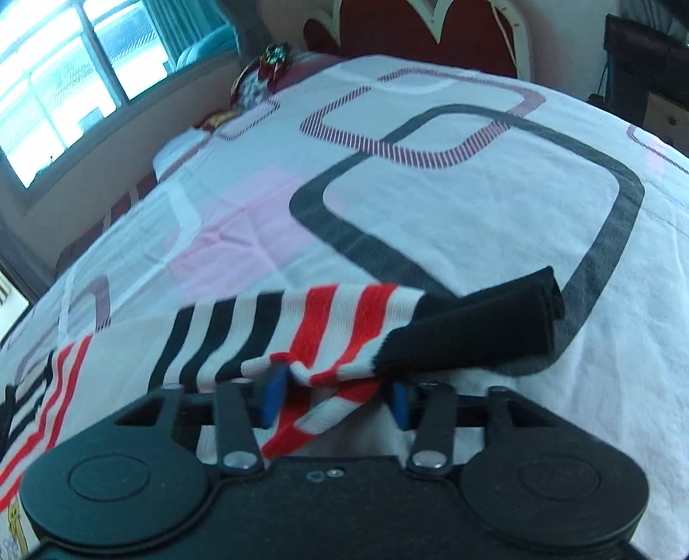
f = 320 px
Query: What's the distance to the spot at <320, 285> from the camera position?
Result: 21.8 cm
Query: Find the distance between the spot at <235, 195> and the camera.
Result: 34.2 cm
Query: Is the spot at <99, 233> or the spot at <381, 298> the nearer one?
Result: the spot at <381, 298>
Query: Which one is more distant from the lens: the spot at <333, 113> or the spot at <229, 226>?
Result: the spot at <333, 113>
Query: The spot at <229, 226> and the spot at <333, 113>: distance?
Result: 23.3 cm
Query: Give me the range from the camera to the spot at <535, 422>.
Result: 7.0 cm
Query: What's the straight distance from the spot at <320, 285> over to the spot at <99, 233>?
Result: 172.8 cm
